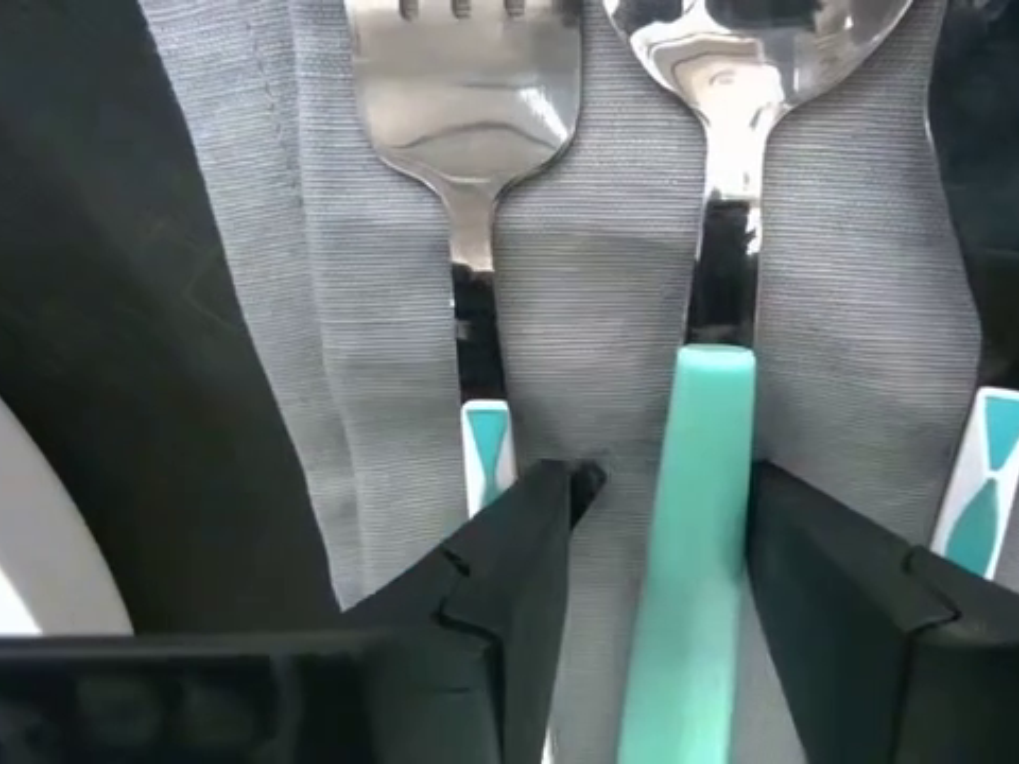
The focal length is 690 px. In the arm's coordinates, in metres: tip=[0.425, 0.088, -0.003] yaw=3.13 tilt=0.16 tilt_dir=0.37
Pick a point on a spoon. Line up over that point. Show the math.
Spoon: pixel (710, 427)
Spot straight below the gripper: (671, 501)
Gap right in the image ≈ 0.006 m
Gap up in the image ≈ 0.018 m
Image right, in the arm's axes = (cos(yaw), sin(yaw)) = (cos(3.13), sin(3.13)) = (-1.000, 0.012)
Image up, in the arm's axes = (-sin(yaw), cos(yaw)) = (-0.012, -1.000)
Move = gap right × image right + gap up × image up = 0.006 × (-1.000, 0.012) + 0.018 × (-0.012, -1.000) = (-0.006, -0.018) m
Target = tip + move = (0.425, 0.088) + (-0.006, -0.018) = (0.419, 0.070) m
Distance to move = √((-0.006)² + (-0.018)²) = 0.019 m
Lined up before moving (within 0.02 m)? 0.019 < 0.02, so yes
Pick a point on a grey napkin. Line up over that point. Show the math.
Grey napkin: pixel (591, 300)
Spot straight below the gripper: (671, 501)
Gap right in the image ≈ -0.012 m
Gap up in the image ≈ 0.034 m
Image right, in the arm's axes = (cos(yaw), sin(yaw)) = (cos(3.13), sin(3.13)) = (-1.000, 0.012)
Image up, in the arm's axes = (-sin(yaw), cos(yaw)) = (-0.012, -1.000)
Move = gap right × image right + gap up × image up = -0.012 × (-1.000, 0.012) + 0.034 × (-0.012, -1.000) = (0.012, -0.034) m
Target = tip + move = (0.425, 0.088) + (0.012, -0.034) = (0.437, 0.054) m
Distance to move = √(0.012² + (-0.034)²) = 0.036 m
Lined up before moving (within 0.02 m)? 0.036 ≥ 0.02, so no
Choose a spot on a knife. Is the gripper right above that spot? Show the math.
Knife: pixel (996, 448)
Spot straight below the gripper: (671, 501)
Gap right in the image ≈ 0.044 m
Gap up in the image ≈ 0.017 m
Image right, in the arm's axes = (cos(yaw), sin(yaw)) = (cos(3.13), sin(3.13)) = (-1.000, 0.012)
Image up, in the arm's axes = (-sin(yaw), cos(yaw)) = (-0.012, -1.000)
Move = gap right × image right + gap up × image up = 0.044 × (-1.000, 0.012) + 0.017 × (-0.012, -1.000) = (-0.044, -0.016) m
Target = tip + move = (0.425, 0.088) + (-0.044, -0.016) = (0.381, 0.072) m
Distance to move = √((-0.044)² + (-0.016)²) = 0.047 m
Lined up (within 0.02 m)? 0.047 ≥ 0.02, so no
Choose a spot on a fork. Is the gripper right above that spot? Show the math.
Fork: pixel (465, 107)
Spot straight below the gripper: (671, 501)
Gap right in the image ≈ -0.028 m
Gap up in the image ≈ 0.059 m
Image right, in the arm's axes = (cos(yaw), sin(yaw)) = (cos(3.13), sin(3.13)) = (-1.000, 0.012)
Image up, in the arm's axes = (-sin(yaw), cos(yaw)) = (-0.012, -1.000)
Move = gap right × image right + gap up × image up = -0.028 × (-1.000, 0.012) + 0.059 × (-0.012, -1.000) = (0.027, -0.059) m
Target = tip + move = (0.425, 0.088) + (0.027, -0.059) = (0.452, 0.029) m
Distance to move = √(0.027² + (-0.059)²) = 0.065 m
Lined up (within 0.02 m)? 0.065 ≥ 0.02, so no
